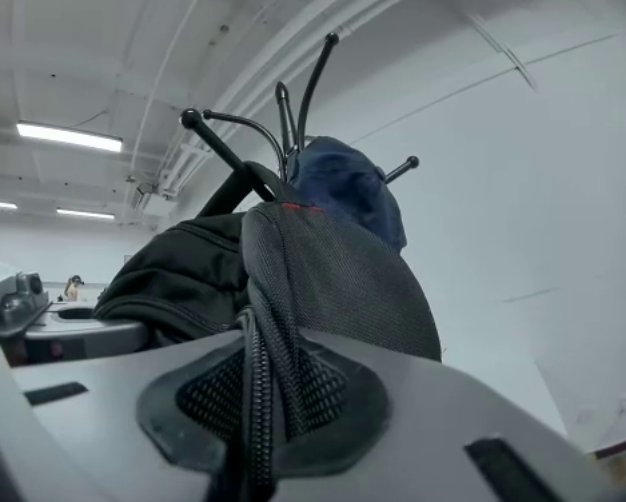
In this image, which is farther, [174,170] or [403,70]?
[174,170]

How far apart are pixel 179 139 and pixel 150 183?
1.315 metres

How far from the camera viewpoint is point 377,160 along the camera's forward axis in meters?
1.154

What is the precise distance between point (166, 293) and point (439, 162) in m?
1.227

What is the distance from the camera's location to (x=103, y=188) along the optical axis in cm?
250.2

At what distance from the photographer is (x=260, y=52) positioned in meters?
0.926

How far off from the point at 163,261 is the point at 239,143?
2.390 m

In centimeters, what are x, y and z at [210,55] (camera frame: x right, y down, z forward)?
(-99.5, -207.5, 138.2)

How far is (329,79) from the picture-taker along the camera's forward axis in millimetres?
1312

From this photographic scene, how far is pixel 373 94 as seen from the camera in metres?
1.121

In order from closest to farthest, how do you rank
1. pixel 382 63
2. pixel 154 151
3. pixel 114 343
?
pixel 114 343 → pixel 382 63 → pixel 154 151

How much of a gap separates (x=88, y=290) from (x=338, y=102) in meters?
5.776

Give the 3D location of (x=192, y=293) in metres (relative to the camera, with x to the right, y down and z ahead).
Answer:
(-0.100, 0.038, 0.150)

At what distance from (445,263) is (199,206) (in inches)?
116.23

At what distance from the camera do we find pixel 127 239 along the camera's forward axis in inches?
144.14

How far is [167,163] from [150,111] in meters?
0.761

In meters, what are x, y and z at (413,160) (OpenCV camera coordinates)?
(0.161, -0.136, 0.292)

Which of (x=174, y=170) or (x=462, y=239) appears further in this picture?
(x=174, y=170)

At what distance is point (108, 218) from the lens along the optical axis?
2800 mm

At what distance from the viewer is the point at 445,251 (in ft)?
3.141

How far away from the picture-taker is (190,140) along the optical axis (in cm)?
156.1

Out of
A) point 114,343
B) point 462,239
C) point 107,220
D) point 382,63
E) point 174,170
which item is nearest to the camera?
point 114,343
